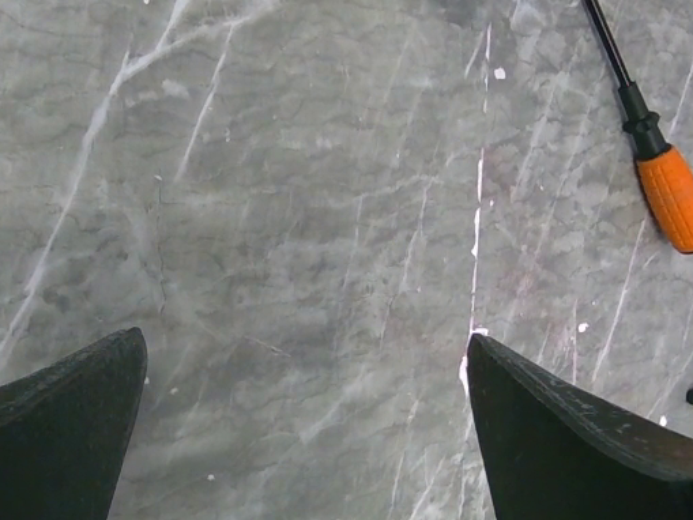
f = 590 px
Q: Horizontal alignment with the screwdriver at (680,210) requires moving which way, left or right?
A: right
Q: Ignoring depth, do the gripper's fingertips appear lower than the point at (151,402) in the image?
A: no
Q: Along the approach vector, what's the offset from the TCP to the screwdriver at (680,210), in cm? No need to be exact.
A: 16
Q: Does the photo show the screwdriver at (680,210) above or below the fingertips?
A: above
